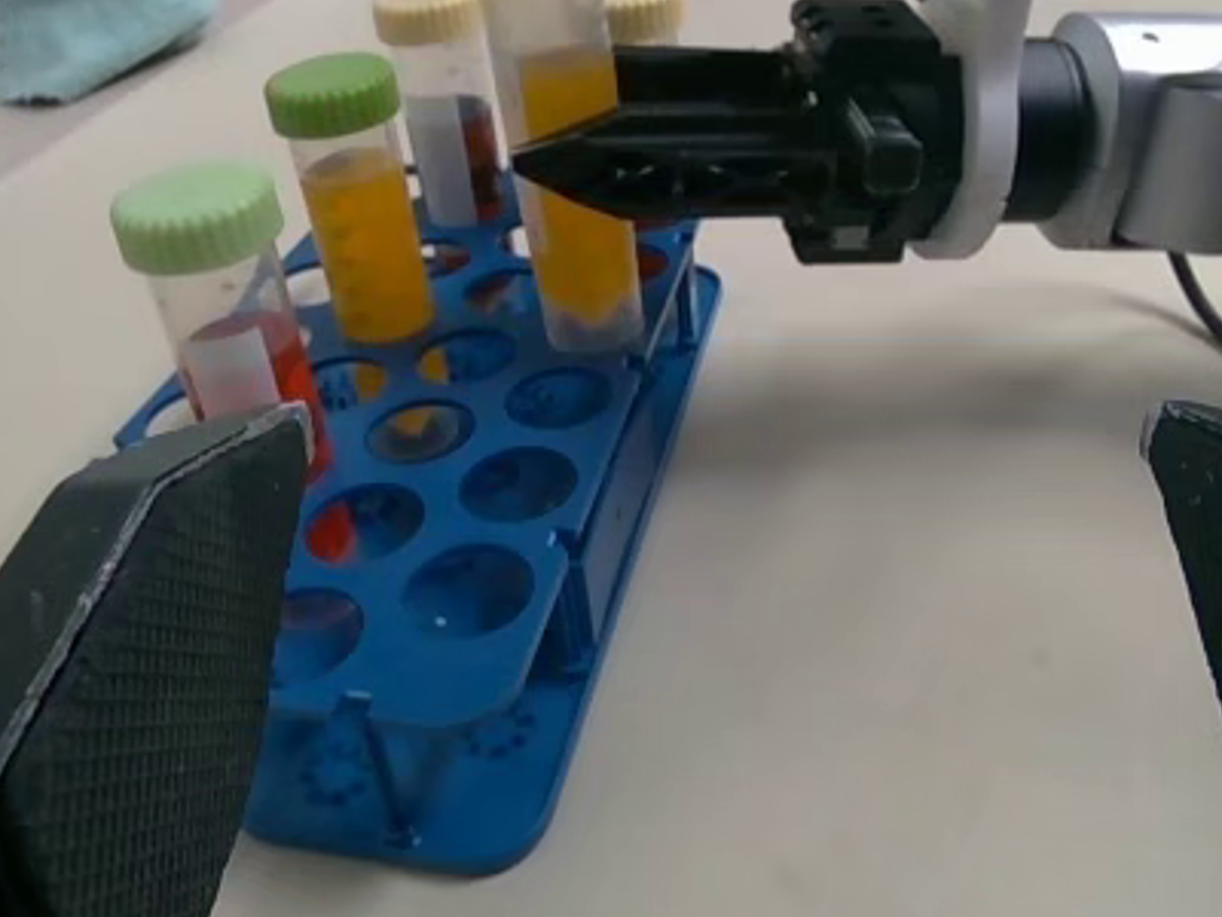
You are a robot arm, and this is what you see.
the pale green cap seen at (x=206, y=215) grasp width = 3.2 centimeters
